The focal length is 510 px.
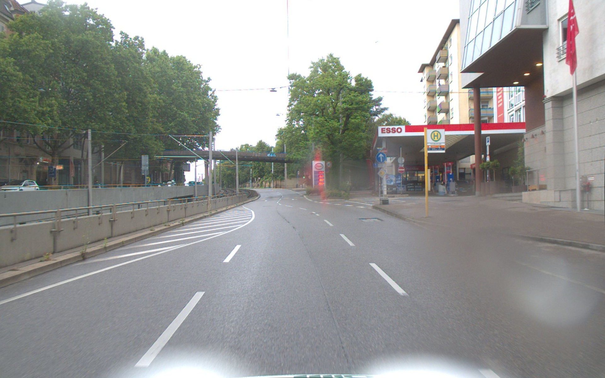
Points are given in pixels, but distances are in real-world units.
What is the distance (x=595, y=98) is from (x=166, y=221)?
16.6m

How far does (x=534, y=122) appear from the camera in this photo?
99.2ft

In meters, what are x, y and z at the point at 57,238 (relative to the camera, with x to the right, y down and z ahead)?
(-5.25, 1.06, 10.71)

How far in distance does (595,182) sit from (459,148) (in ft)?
146

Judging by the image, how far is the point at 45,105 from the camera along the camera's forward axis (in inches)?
1761

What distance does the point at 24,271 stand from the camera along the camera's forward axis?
8.38m

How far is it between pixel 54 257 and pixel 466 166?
71.6m

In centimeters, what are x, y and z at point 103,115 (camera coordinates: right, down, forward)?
(-2122, -698, 5292)

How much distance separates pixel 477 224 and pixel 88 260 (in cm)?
1182

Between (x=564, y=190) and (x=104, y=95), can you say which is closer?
(x=564, y=190)

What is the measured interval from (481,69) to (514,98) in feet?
100

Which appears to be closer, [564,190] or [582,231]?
[582,231]

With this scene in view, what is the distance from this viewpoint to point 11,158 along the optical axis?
1862 inches

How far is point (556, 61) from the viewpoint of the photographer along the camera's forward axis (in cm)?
2085

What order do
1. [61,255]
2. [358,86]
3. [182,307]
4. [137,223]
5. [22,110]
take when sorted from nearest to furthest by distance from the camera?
[182,307] → [61,255] → [137,223] → [22,110] → [358,86]

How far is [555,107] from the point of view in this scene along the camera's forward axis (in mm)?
21214

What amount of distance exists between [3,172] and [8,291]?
2218 inches

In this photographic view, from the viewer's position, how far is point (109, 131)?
187 feet

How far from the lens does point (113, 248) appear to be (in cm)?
1243

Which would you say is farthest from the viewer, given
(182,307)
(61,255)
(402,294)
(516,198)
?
(516,198)

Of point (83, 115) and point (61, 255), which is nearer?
point (61, 255)

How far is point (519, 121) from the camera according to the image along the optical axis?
47.1 metres

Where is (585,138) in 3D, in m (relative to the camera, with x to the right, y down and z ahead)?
(10.80, -1.76, 19.71)
